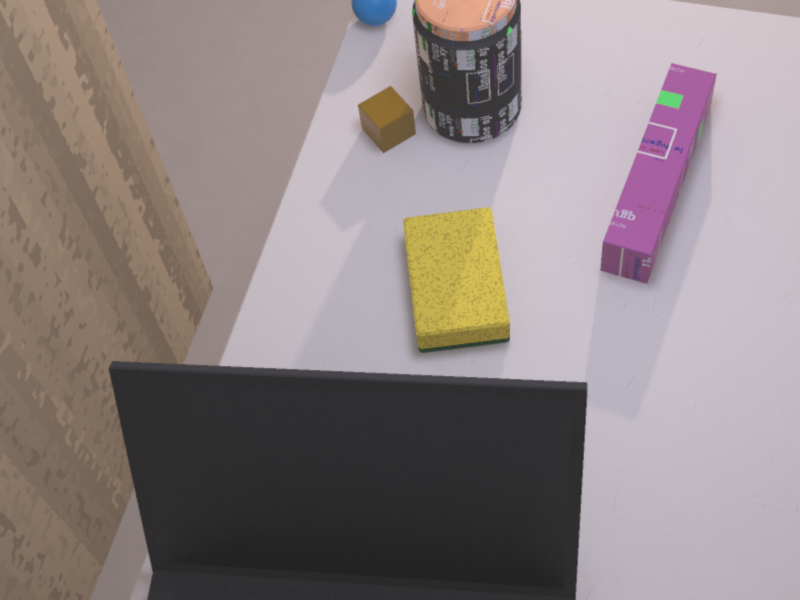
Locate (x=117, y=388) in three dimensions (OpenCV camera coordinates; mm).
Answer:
(-184, 58, 829)

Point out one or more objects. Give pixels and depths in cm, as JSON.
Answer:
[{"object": "sponge", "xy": [456, 280], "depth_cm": 100.9}, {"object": "box", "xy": [657, 174], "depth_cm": 102.8}]

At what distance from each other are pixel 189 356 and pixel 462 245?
3.133 feet

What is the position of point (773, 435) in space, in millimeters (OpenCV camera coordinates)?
(279, 101, 951)

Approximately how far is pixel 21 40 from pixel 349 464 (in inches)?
26.73

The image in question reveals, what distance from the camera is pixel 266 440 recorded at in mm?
839

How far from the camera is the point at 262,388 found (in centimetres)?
81.3

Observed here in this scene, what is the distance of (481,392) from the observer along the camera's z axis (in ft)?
2.605

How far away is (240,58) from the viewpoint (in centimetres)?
219.3

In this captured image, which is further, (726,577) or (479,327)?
(479,327)

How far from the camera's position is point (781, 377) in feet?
3.198

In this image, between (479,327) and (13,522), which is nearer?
(479,327)

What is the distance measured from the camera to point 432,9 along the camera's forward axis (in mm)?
1004

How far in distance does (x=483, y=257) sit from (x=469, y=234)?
0.025m

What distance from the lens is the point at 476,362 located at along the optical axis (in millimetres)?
1004

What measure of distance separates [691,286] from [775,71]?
9.39 inches

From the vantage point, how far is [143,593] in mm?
931
